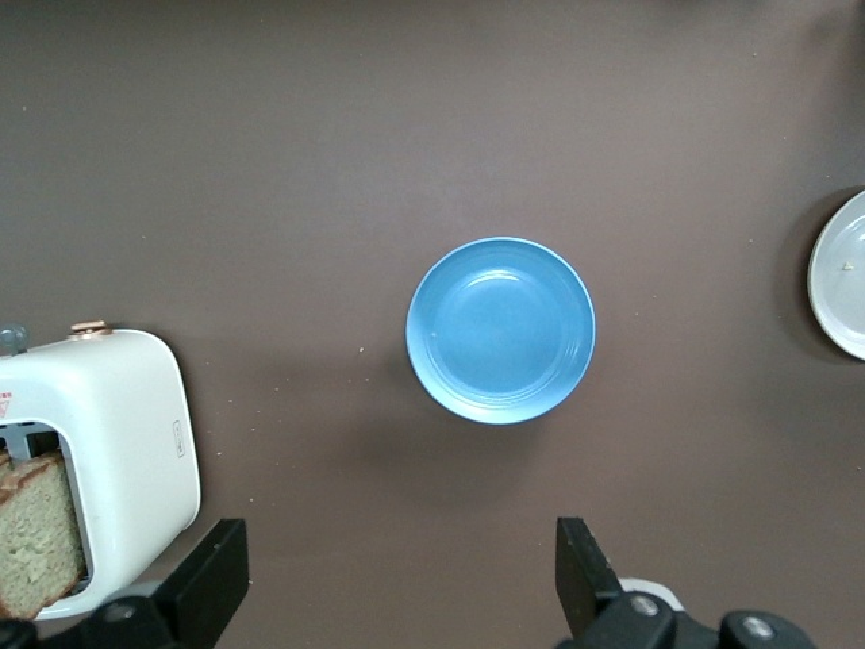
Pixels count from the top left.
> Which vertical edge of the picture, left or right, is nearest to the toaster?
Left
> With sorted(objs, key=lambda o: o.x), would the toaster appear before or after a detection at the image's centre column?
Before
